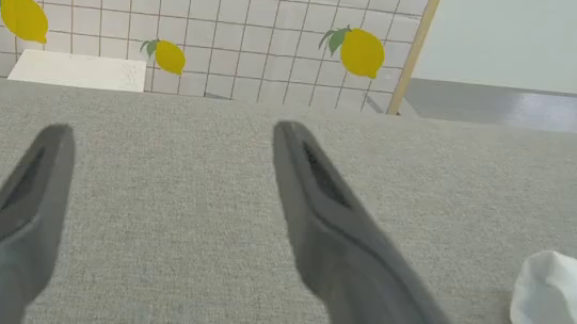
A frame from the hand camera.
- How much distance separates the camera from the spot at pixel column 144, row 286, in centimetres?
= 24.9
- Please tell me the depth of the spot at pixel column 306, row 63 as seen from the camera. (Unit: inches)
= 38.2
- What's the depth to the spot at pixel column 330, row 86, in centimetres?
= 100.7
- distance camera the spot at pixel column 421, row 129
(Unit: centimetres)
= 45.3
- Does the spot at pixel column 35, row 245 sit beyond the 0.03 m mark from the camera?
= yes
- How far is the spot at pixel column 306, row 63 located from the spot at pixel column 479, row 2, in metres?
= 0.423
